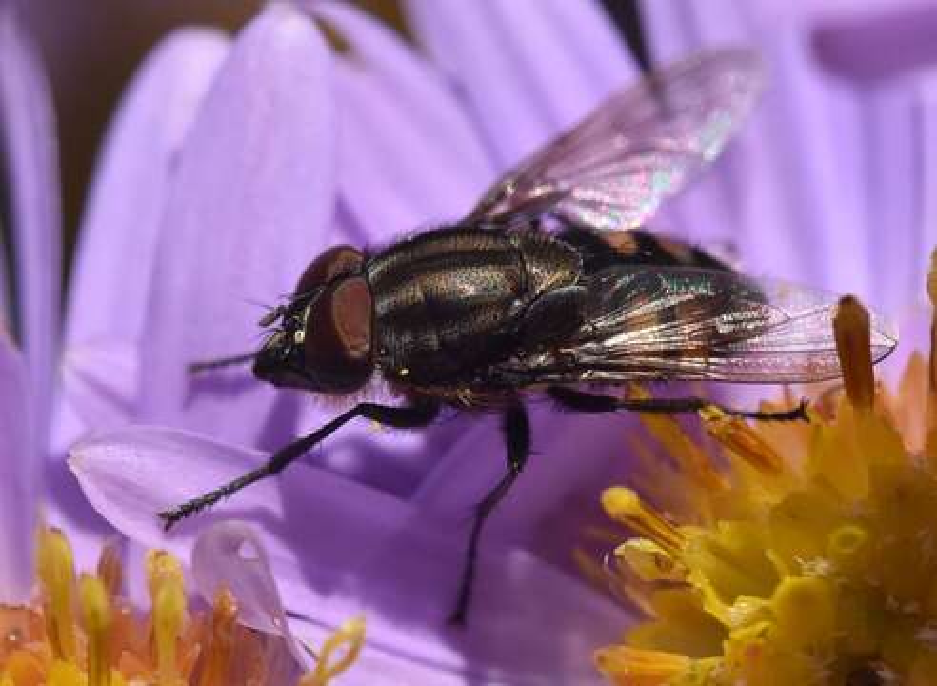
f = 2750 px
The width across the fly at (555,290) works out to 0.4 cm.
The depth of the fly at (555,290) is 4.5 cm.
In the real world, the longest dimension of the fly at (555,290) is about 1.2 cm.
